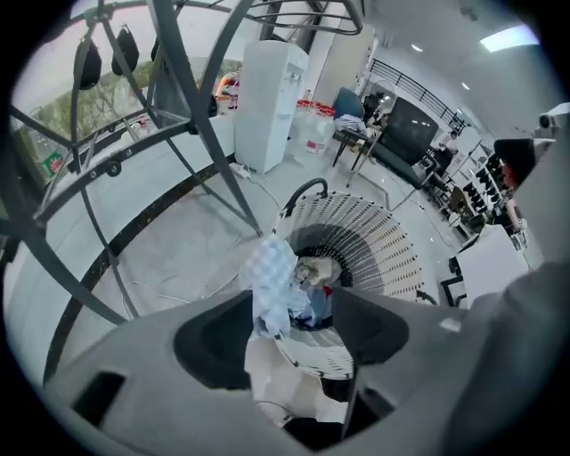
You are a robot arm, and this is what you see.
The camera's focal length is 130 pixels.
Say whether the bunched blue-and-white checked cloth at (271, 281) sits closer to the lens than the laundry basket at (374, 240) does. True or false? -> True.
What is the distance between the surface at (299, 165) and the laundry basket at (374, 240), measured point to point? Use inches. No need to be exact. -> 39in.
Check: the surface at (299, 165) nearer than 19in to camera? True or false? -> False.
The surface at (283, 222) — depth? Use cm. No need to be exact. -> 28cm.
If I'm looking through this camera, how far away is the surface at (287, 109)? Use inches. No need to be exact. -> 27in.
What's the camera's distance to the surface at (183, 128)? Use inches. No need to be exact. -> 6in.
